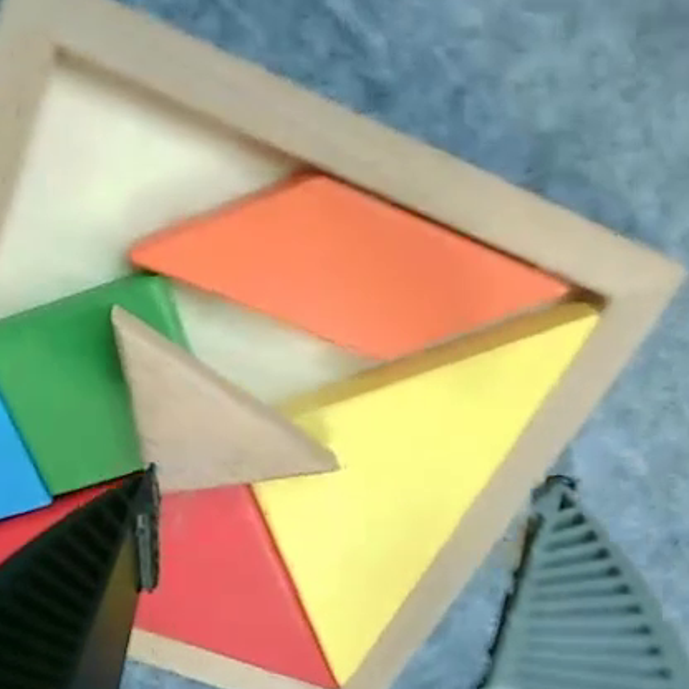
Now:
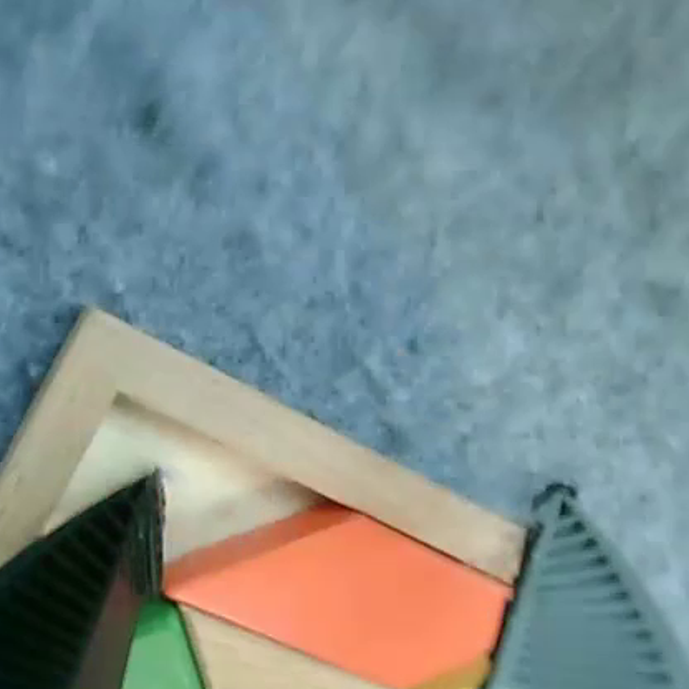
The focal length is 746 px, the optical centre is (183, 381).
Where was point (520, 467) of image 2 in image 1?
[530, 125]
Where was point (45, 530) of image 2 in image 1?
[22, 192]
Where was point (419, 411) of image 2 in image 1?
[403, 60]
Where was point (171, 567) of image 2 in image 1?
[144, 231]
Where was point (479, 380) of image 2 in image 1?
[469, 20]
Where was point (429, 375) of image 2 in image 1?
[413, 16]
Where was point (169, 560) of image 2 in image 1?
[144, 226]
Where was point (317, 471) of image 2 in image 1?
[274, 124]
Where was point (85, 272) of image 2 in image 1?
out of view
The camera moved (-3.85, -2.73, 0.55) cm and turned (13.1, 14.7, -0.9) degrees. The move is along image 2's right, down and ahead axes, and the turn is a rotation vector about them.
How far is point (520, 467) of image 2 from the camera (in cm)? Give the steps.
In image 1: (530, 125)
Lens distortion: small
Corrected for the turn = (530, 125) rotated by (-13.1, -14.7, 0.9) degrees = (309, 321)
Parallax in x = 309 − 520 = -211 px
Pixels from centre = 309 − 183 = 126 px
Depth = (focal length × move right − pixels from centre × move ahead) / parallax = (746 × (-3.85) − 126 × 0.55) / (-211) = (-2872.1 − 69.3) / (-211) = -2941.4 / (-211) = 13.9 cm
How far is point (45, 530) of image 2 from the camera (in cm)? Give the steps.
In image 1: (22, 192)
Lens distortion: small
Corrected for the turn = (22, 192) rotated by (-13.1, -14.7, 0.9) degrees = (-185, 354)
Parallax in x = -185 − 45 = -230 px
Pixels from centre = -185 − 183 = -368 px
Depth = (focal length × move right − pixels from centre × move ahead) / parallax = (746 × (-3.85) − (-368) × 0.55) / (-230) = (-2872.1 − (-202.4)) / (-230) = -2669.7 / (-230) = 11.6 cm
